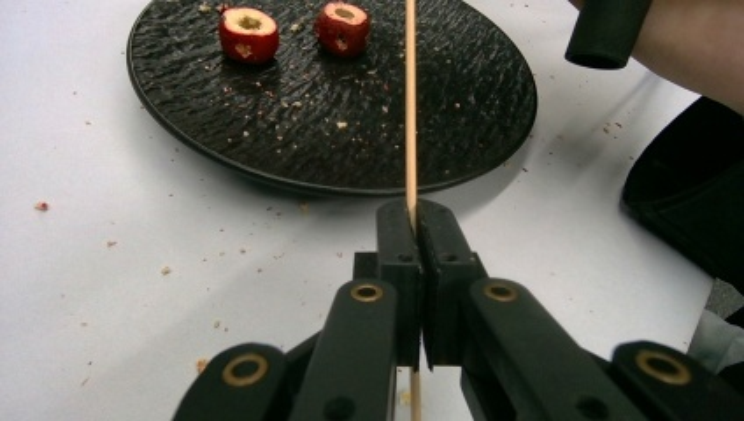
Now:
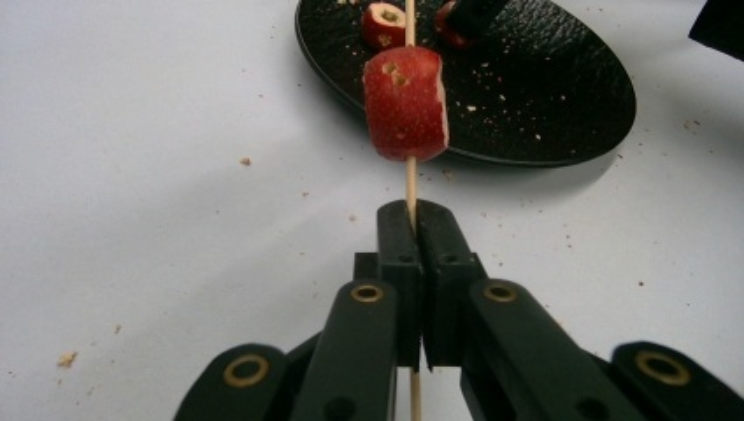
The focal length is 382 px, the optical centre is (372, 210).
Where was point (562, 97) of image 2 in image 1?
[456, 105]
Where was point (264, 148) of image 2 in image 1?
[73, 187]
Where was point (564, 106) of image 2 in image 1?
[456, 115]
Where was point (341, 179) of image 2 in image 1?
[164, 221]
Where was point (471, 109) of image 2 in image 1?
[341, 125]
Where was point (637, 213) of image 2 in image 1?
[536, 238]
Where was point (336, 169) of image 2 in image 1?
[161, 208]
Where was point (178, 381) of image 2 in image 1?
out of view
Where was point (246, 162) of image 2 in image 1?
[44, 207]
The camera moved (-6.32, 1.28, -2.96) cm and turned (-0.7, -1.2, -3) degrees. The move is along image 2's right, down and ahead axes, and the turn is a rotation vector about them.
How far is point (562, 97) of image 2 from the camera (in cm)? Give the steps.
In image 1: (456, 105)
Lens distortion: small
Without the rotation = (456, 105) rotated by (0.7, 1.2, 3) degrees = (470, 104)
Shift in x = 470 − 562 = -92 px
Pixels from centre = 470 − 372 = 98 px
Depth = (focal length × move right − pixels from centre × move ahead) / shift = (382 × (-6.32) − 98 × (-2.96)) / (-92) = (-2414.24 − (-290.08)) / (-92) = -2124.16 / (-92) = 23.1 cm
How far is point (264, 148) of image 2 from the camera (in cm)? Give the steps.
In image 1: (73, 187)
Lens distortion: small
Without the rotation = (73, 187) rotated by (0.7, 1.2, 3) degrees = (87, 168)
Shift in x = 87 − 264 = -177 px
Pixels from centre = 87 − 372 = -285 px
Depth = (focal length × move right − pixels from centre × move ahead) / shift = (382 × (-6.32) − (-285) × (-2.96)) / (-177) = (-2414.24 − 843.6) / (-177) = -3257.84 / (-177) = 18.4 cm
